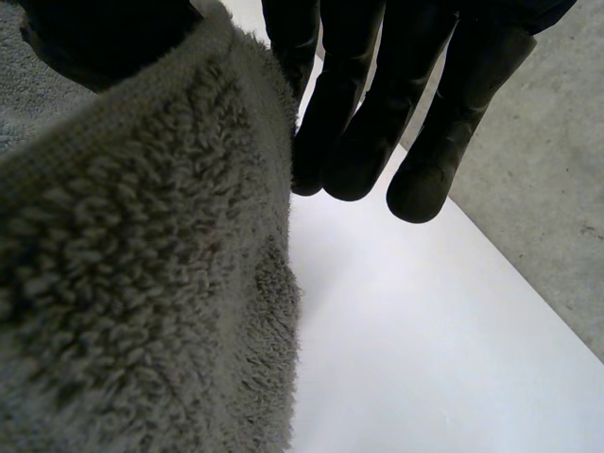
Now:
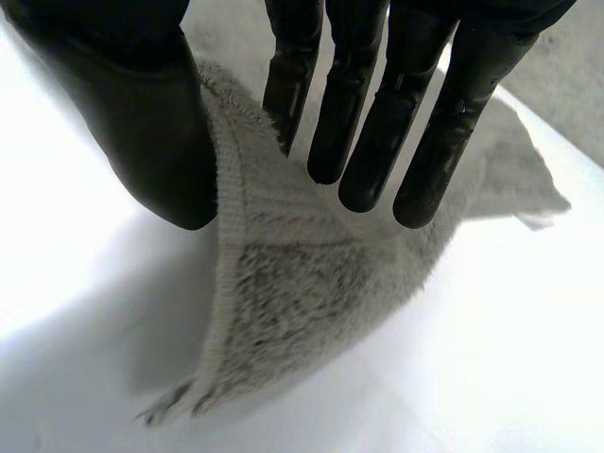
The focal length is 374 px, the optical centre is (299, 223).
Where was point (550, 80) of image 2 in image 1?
[465, 171]
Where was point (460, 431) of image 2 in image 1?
out of view
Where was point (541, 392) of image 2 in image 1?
out of view
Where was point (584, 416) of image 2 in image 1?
out of view
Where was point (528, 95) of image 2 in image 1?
hidden
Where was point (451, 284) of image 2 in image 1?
[319, 429]
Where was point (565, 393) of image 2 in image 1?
out of view
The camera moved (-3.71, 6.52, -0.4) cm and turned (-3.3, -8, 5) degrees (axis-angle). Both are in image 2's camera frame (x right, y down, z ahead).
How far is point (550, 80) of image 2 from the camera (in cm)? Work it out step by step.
Same point in image 1: (465, 171)
Lens distortion: small
Without the rotation = (465, 171) rotated by (3.3, 8, -5) degrees = (528, 126)
Disparity in y = 126 - 80 = 46 px
Pixels from centre = 126 - 223 = -97 px
Depth = (focal length * move down - pixels from centre * move ahead) / disparity = (374 * 6.52 - (-97) * (-0.4)) / 46 = (2438.48 - 38.8) / 46 = 2399.68 / 46 = 52.2 cm
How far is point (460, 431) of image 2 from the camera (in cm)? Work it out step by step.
Same point in image 1: out of view, so can't triangulate
Depth: about 16.0 cm
